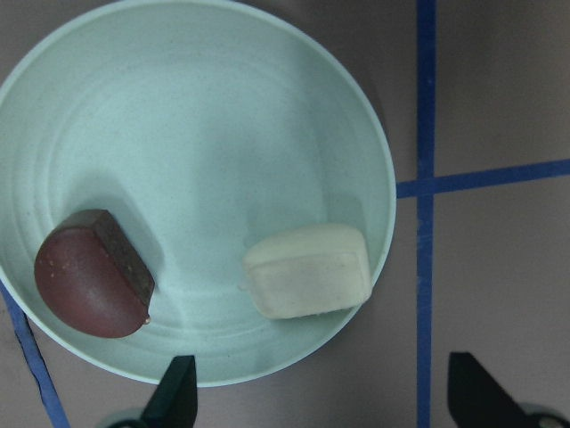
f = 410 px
**Question:** Point to a cream bun. Answer in JSON.
**Answer:** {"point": [311, 269]}

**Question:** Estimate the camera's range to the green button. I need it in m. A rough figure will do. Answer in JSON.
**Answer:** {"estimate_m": null}

**Question:** From the spot at (x=161, y=218), how far is the spot at (x=231, y=357)? I need it in m. A rough figure will do. Answer in JSON.
**Answer:** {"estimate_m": 0.09}

**Question:** Where in the image do you see the brown bun, and how far from the camera (in m)? Answer in JSON.
**Answer:** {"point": [93, 284], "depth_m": 0.19}

